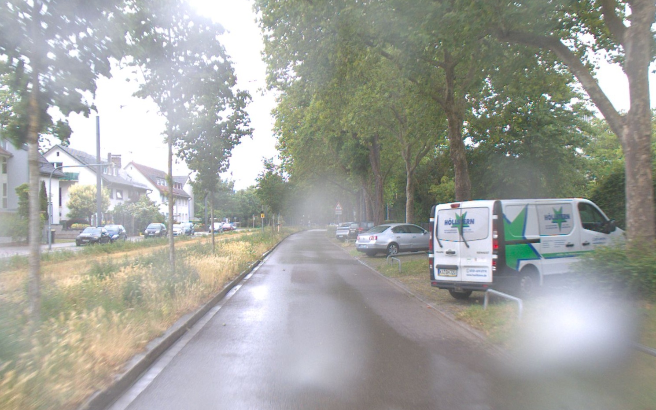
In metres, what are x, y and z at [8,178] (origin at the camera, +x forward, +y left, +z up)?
(58.34, 26.44, 2.10)

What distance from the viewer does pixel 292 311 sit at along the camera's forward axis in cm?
1260

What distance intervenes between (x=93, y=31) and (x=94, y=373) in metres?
3.96

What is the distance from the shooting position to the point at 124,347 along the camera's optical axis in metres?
7.31

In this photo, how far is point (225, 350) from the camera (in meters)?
8.65

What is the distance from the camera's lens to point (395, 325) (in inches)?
435

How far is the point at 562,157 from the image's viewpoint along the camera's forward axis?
31590 mm

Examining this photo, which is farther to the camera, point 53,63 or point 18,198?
point 18,198

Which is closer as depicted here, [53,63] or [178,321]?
[53,63]

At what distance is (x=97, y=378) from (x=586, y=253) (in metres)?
10.7

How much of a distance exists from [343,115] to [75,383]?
2948cm

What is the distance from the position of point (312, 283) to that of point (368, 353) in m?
9.55

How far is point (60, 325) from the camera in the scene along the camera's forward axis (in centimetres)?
694

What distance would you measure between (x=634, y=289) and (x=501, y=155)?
2187cm

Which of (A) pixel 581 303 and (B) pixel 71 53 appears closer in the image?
(B) pixel 71 53

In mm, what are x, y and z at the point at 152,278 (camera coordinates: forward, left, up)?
(12891, 3203, -1289)

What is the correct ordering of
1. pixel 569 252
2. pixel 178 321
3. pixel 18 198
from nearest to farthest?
pixel 178 321 → pixel 569 252 → pixel 18 198

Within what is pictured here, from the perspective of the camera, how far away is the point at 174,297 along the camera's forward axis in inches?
478

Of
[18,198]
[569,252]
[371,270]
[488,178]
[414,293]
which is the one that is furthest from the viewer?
[18,198]

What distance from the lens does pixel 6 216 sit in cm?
5830

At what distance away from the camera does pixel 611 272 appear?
1210 centimetres

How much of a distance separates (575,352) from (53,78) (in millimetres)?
6151

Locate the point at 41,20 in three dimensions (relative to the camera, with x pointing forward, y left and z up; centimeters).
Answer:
(744, 301, 184)
